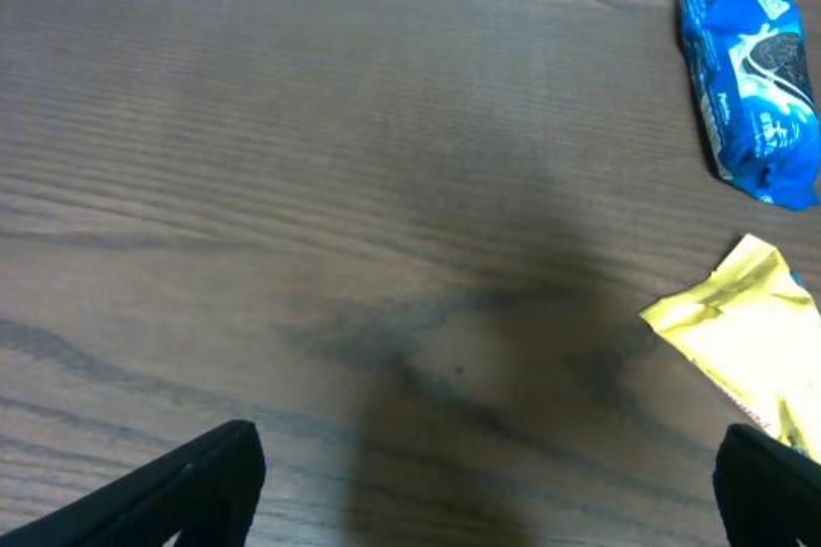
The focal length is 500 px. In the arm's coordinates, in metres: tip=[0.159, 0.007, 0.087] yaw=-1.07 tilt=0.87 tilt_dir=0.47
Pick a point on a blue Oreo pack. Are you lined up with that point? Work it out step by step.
Blue Oreo pack: pixel (751, 94)
Spot straight below the gripper: (471, 469)
Error right in the image ≈ 0.118 m
Error up in the image ≈ 0.152 m
Image right, in the arm's axes = (cos(yaw), sin(yaw)) = (cos(-1.07), sin(-1.07)) = (0.480, -0.877)
Image up, in the arm's axes = (-sin(yaw), cos(yaw)) = (0.877, 0.480)
Move = error right · image right + error up · image up = 0.118 · (0.480, -0.877) + 0.152 · (0.877, 0.480) = (0.190, -0.031) m
Goal = tip + move = (0.159, 0.007) + (0.190, -0.031) = (0.349, -0.024) m
Distance to move = √(0.190² + (-0.031)²) = 0.193 m
Lined up (within 0.02 m)? 0.193 ≥ 0.02, so no
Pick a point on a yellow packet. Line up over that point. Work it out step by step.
Yellow packet: pixel (817, 382)
Spot straight below the gripper: (471, 469)
Error right in the image ≈ 0.120 m
Error up in the image ≈ 0.028 m
Image right, in the arm's axes = (cos(yaw), sin(yaw)) = (cos(-1.07), sin(-1.07)) = (0.480, -0.877)
Image up, in the arm's axes = (-sin(yaw), cos(yaw)) = (0.877, 0.480)
Move = error right · image right + error up · image up = 0.120 · (0.480, -0.877) + 0.028 · (0.877, 0.480) = (0.082, -0.092) m
Goal = tip + move = (0.159, 0.007) + (0.082, -0.092) = (0.241, -0.085) m
Distance to move = √(0.082² + (-0.092)²) = 0.123 m
Lined up before the move (within 0.02 m)? 0.123 ≥ 0.02, so no
